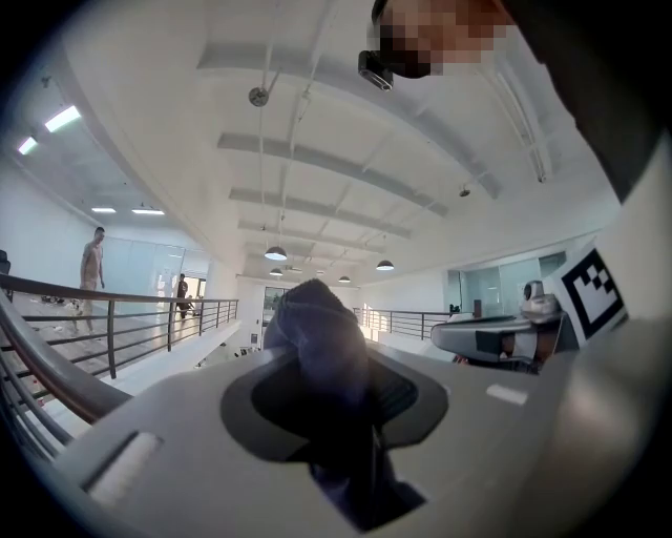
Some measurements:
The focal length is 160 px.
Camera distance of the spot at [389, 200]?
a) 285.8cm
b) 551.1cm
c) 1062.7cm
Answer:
a
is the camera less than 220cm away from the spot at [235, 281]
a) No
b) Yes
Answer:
a
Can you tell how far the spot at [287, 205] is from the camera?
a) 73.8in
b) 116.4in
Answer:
b
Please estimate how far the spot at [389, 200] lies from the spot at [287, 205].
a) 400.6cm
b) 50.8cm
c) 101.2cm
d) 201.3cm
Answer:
d
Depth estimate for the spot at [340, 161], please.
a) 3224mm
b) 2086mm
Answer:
b
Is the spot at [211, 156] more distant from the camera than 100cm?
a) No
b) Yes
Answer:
b
